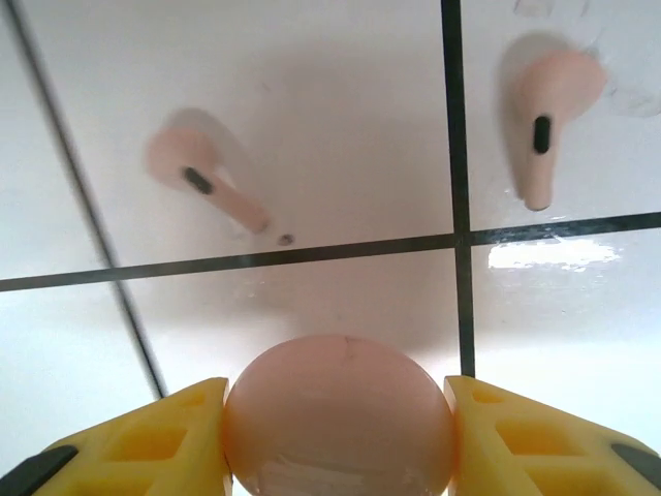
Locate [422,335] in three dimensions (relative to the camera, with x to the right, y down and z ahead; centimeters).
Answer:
(2.6, 2.3, 11.5)

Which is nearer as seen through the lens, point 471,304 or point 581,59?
point 581,59

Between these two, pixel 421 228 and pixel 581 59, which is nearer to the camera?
pixel 581 59

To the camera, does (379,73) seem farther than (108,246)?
No

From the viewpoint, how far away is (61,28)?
0.314 feet

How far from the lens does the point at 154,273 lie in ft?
0.39

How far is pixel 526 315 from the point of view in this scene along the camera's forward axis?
10.9 cm

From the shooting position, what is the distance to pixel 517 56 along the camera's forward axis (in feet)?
0.28

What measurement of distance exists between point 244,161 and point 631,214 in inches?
3.70

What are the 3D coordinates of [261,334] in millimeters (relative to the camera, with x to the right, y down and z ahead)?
(-20, 24, 122)

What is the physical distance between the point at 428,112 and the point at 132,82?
71 millimetres

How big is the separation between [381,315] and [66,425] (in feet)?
0.41

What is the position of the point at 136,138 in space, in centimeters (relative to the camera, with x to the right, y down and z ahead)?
(-4.9, -2.9, 10.4)

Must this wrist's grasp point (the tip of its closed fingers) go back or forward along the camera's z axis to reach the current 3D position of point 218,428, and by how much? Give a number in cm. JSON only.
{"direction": "back", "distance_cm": 1.7}

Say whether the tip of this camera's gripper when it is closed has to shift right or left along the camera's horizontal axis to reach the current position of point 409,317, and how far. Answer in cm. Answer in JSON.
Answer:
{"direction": "right", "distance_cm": 2.0}

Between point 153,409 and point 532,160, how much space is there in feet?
0.30

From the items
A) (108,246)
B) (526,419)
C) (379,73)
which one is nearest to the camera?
(526,419)

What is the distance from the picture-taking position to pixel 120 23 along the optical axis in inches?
3.68

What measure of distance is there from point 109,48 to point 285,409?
0.09 metres

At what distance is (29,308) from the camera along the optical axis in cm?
13.0

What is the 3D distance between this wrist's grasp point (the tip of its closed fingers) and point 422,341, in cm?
3.4

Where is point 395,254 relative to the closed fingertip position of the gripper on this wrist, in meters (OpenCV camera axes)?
(0.015, -0.034, 0.014)

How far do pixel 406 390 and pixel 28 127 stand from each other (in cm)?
11.5

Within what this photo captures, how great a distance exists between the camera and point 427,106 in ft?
0.30

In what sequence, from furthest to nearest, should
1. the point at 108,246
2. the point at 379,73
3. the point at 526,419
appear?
the point at 108,246, the point at 379,73, the point at 526,419

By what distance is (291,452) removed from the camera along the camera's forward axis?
3.17 inches

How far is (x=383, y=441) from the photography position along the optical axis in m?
0.08
